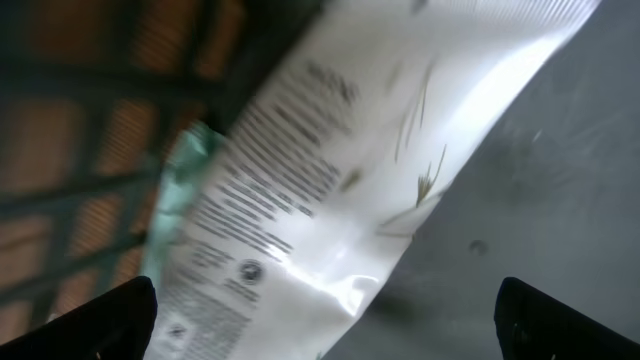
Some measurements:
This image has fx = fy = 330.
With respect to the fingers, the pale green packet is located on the left.
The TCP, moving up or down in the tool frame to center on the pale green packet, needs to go 3.0 cm up.
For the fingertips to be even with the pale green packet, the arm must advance 4.8 cm.
